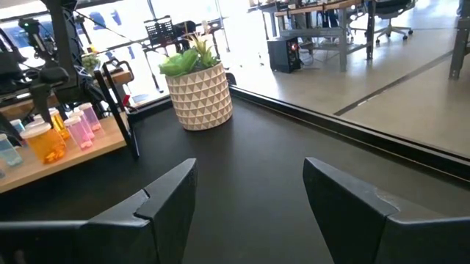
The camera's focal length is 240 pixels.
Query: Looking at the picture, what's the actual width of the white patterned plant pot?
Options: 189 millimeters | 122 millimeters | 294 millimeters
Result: 122 millimeters
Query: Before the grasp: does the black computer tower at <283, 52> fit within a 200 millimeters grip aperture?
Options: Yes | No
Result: No
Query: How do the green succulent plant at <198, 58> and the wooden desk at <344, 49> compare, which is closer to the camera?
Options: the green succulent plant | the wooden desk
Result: the green succulent plant
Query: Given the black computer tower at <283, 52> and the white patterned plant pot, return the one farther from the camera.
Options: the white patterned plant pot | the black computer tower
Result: the black computer tower
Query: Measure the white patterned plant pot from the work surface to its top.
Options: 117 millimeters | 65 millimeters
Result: 117 millimeters
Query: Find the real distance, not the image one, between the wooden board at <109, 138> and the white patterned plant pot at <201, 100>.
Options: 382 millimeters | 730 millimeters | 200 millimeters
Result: 200 millimeters
